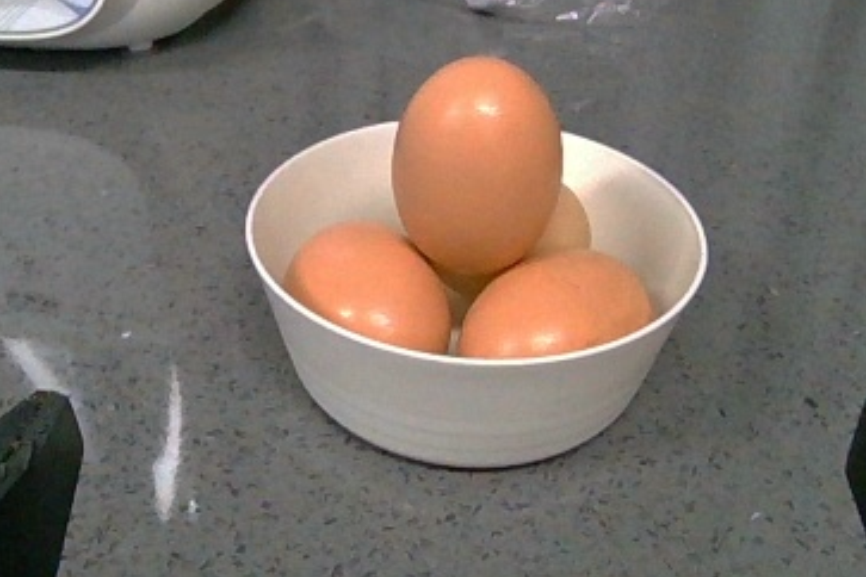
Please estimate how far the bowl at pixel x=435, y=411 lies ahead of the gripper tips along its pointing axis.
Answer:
I'd say 9.2 centimeters.
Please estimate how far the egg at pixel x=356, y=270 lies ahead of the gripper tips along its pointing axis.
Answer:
I'd say 12.6 centimeters.
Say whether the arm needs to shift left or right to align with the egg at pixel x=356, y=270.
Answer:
left
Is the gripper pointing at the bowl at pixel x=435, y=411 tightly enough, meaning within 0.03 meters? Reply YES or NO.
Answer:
NO
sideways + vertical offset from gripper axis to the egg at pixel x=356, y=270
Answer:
Move 1.2 centimeters left and 6.5 centimeters down.
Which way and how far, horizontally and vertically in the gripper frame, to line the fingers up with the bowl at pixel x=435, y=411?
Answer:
Shift 0.7 centimeters right and 8.1 centimeters down.
